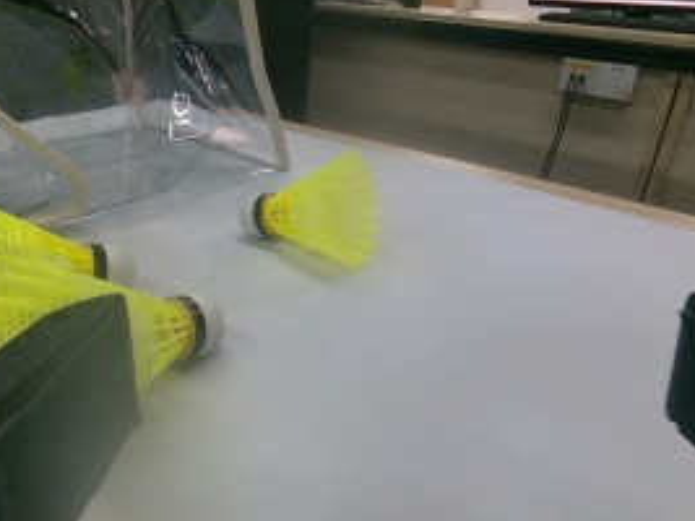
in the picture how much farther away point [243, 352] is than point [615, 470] 5.2 centimeters
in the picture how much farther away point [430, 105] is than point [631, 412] 143.5 centimeters
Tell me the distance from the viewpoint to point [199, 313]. 22.9 centimeters
